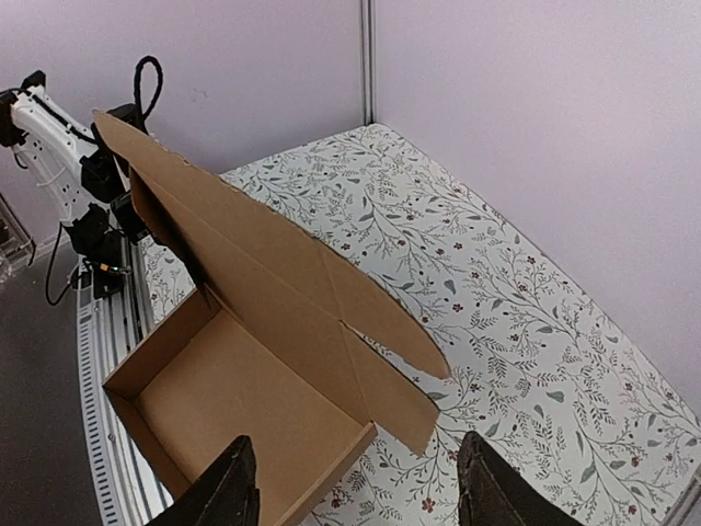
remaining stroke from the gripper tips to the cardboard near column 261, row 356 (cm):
27.1
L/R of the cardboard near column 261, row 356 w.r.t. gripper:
left
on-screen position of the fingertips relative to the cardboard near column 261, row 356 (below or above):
below
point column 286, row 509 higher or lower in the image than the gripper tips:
lower
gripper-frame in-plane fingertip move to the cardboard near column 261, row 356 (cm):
left 10.6; down 18.9
